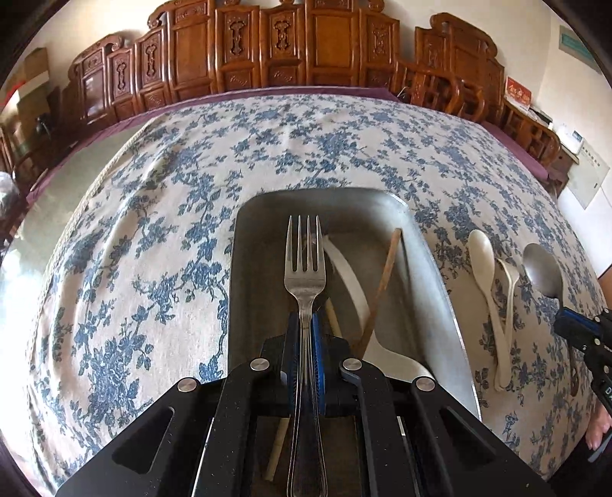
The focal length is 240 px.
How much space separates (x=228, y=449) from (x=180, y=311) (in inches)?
5.76

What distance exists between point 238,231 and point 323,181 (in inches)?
5.91

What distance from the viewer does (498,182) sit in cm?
30.1

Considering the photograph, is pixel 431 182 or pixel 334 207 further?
pixel 431 182

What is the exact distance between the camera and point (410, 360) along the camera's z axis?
138 mm

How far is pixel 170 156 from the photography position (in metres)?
0.300

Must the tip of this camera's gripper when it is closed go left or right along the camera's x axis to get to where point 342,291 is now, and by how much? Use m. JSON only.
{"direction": "right", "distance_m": 0.026}

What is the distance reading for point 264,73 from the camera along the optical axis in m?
0.865

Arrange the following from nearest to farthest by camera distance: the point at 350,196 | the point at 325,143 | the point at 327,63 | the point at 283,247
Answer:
the point at 350,196 → the point at 283,247 → the point at 325,143 → the point at 327,63

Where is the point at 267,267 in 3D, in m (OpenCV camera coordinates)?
(-0.030, 0.005, 0.184)

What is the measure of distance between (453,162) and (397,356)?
0.344 metres

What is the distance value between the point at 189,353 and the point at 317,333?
10.6 cm

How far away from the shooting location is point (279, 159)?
28.2 centimetres

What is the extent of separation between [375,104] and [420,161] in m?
0.275

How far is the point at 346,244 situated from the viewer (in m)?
0.200

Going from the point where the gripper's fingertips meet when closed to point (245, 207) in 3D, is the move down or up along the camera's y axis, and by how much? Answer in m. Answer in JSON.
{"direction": "up", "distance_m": 0.070}

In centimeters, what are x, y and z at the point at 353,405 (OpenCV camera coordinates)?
(1.6, 4.8, 6.7)

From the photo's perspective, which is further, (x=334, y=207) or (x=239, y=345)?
(x=334, y=207)

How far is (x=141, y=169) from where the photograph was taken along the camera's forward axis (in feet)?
0.944

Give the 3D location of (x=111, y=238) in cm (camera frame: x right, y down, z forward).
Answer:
(-22.2, -2.5, 20.0)

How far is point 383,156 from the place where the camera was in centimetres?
30.0

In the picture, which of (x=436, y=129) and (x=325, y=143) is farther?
(x=436, y=129)

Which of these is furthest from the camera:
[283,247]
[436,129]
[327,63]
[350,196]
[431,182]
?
[327,63]

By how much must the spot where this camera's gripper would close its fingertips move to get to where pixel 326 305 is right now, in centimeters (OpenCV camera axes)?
(1.4, -0.4, 2.8)

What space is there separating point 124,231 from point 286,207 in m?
0.197

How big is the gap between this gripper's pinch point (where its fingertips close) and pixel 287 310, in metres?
0.039

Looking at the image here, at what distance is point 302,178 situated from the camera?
0.259 metres
